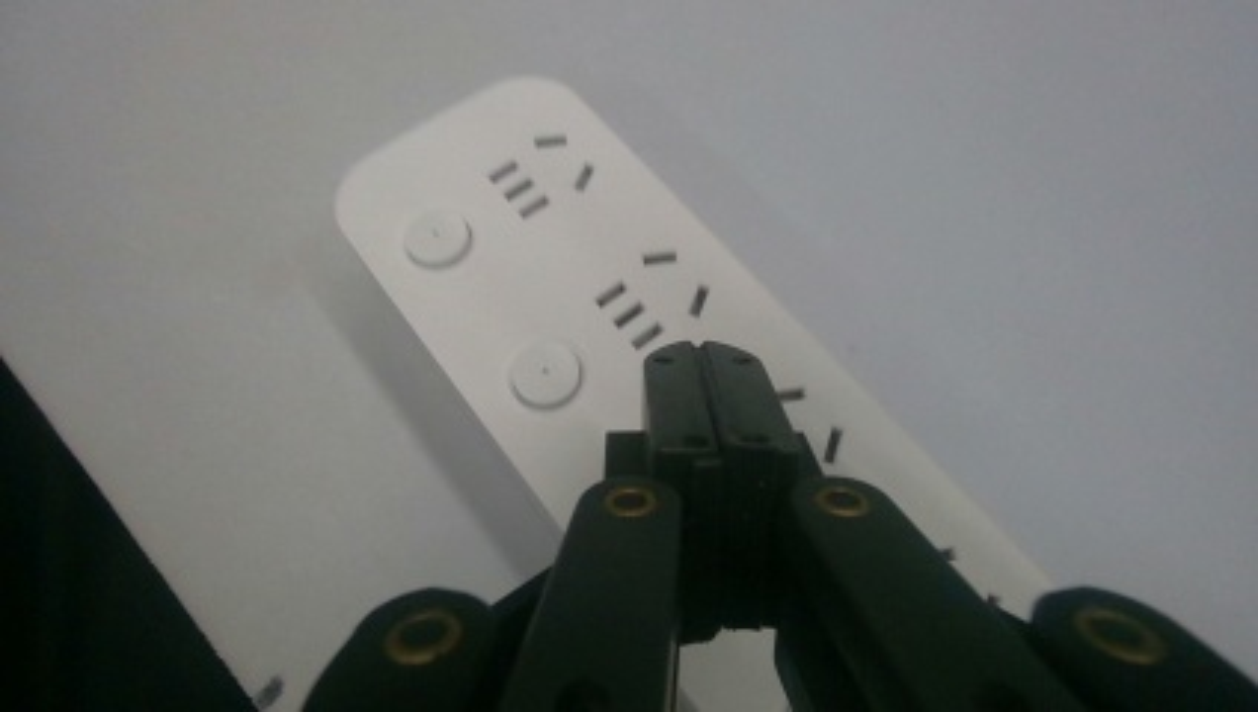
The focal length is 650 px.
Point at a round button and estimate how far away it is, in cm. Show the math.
Location: (544, 372)
Edges: (508, 375), (580, 375)
Apparent size = 580 - 508 = 72 px
Physical size: about 1.5 cm
Distance = focal length * physical size / apparent size = 650 * 1.5 / 72 = 13.5 cm
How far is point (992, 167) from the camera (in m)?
0.195
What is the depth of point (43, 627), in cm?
14.5
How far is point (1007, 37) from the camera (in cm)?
21.3
